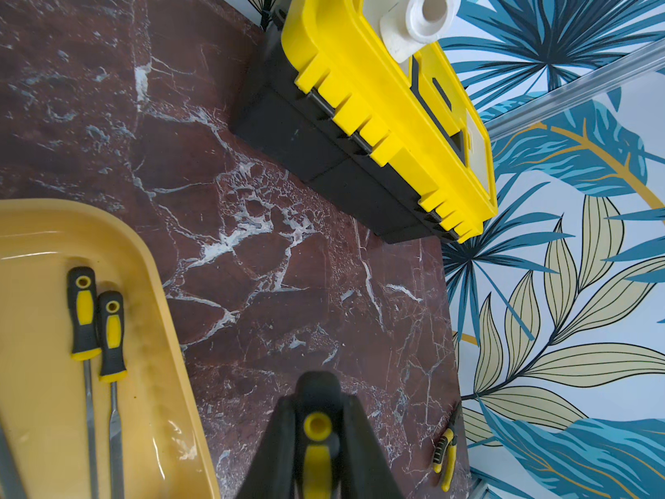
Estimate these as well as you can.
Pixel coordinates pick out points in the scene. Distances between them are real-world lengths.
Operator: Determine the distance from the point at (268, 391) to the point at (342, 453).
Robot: Approximately 252 mm
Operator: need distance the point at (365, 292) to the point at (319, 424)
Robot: Approximately 378 mm
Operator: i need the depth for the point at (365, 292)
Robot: Approximately 451 mm
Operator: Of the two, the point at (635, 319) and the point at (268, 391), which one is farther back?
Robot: The point at (635, 319)
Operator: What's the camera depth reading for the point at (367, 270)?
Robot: Approximately 466 mm
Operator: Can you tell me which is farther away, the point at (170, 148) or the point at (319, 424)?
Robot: The point at (170, 148)
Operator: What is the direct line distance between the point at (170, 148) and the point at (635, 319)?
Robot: Approximately 748 mm
